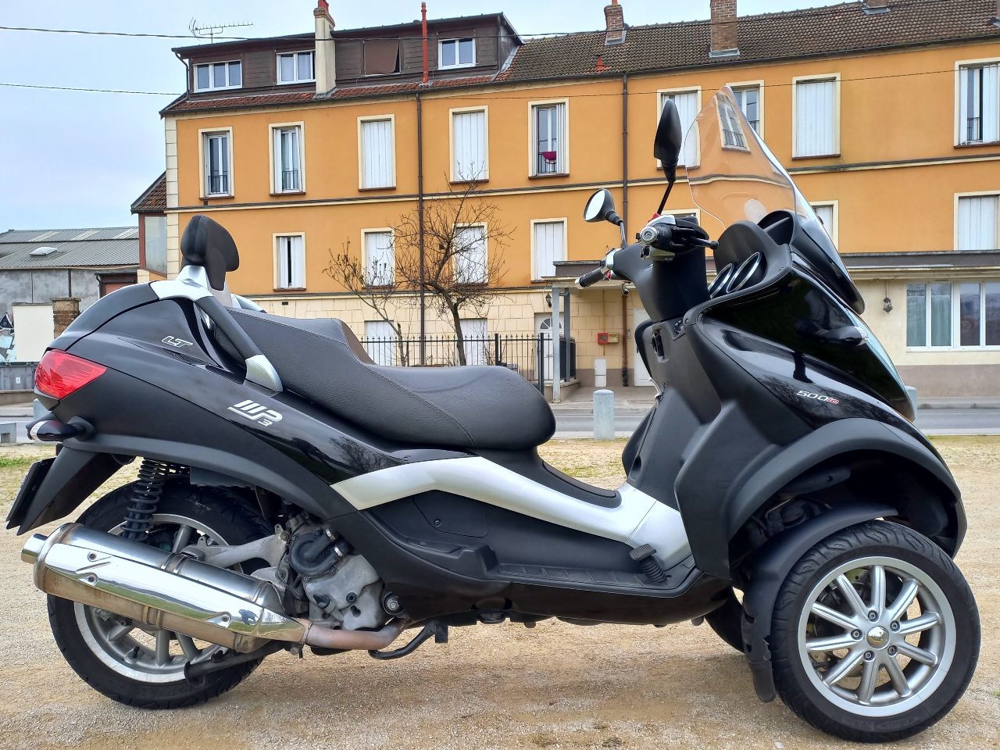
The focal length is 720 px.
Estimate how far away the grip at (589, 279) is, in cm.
205.5
